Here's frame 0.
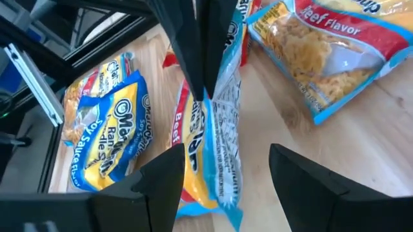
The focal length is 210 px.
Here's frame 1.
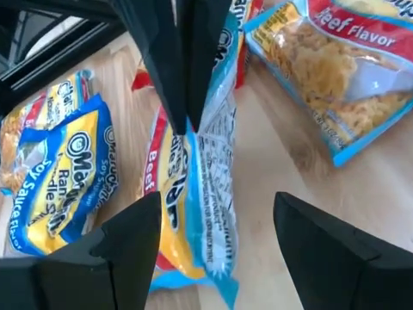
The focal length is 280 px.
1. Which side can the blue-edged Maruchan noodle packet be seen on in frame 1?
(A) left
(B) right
B
